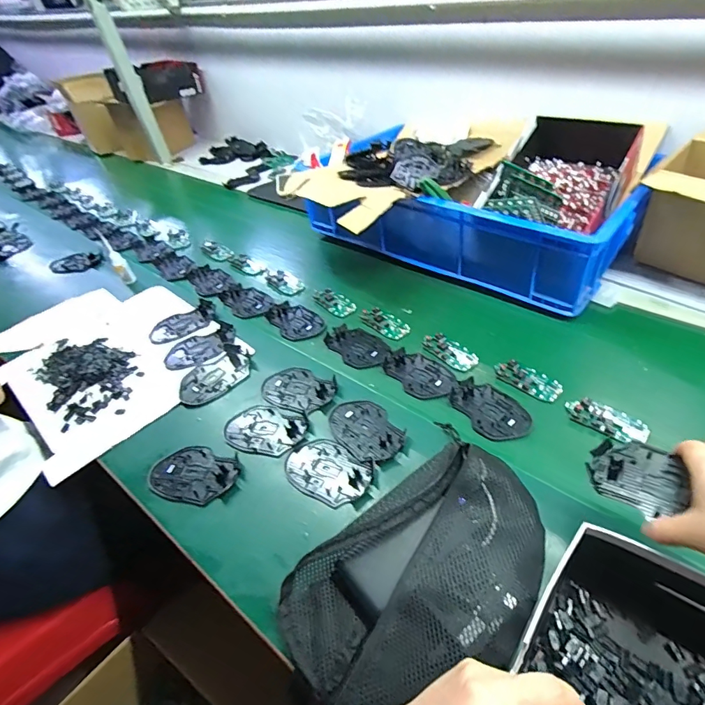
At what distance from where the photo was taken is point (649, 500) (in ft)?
1.084

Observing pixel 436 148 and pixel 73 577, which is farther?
pixel 436 148

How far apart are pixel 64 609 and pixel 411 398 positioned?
62.6 centimetres

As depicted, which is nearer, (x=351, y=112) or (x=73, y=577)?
(x=73, y=577)

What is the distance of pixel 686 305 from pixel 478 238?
1.186 ft

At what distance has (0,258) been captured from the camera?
1074 mm

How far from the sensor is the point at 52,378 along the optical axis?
72.3 centimetres

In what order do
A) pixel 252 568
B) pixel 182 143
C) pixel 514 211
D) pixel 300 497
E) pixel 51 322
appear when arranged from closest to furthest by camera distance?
pixel 252 568, pixel 300 497, pixel 514 211, pixel 51 322, pixel 182 143

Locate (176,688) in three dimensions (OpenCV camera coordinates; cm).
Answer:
(-31.8, 62.0, 78.5)

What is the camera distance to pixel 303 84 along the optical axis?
4.562ft

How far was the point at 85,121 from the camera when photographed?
5.120 feet

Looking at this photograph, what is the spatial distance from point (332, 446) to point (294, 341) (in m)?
0.242

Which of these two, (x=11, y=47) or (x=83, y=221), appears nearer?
(x=83, y=221)

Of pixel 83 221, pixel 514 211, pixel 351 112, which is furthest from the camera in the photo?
pixel 83 221

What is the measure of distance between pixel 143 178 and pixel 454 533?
156.6 centimetres

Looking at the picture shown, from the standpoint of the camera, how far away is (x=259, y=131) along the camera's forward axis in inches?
62.47

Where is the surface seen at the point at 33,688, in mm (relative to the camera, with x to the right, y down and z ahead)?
(-480, 515, 678)

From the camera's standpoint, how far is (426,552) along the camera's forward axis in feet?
1.261

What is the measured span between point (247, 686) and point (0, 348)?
0.710m

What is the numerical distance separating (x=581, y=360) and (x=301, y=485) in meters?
0.516

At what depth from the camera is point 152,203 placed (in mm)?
1608

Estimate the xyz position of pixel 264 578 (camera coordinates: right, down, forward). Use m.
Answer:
(-0.089, 0.238, 0.442)

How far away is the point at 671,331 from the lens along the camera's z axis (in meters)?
0.634
